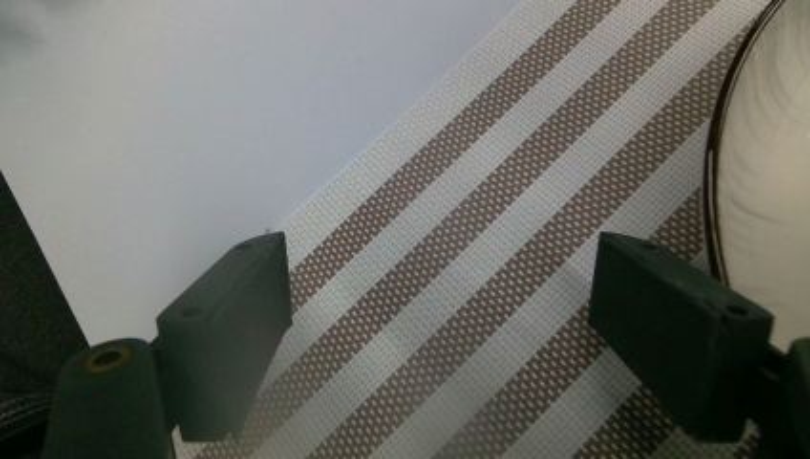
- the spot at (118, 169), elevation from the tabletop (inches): 0
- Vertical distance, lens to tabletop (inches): 5
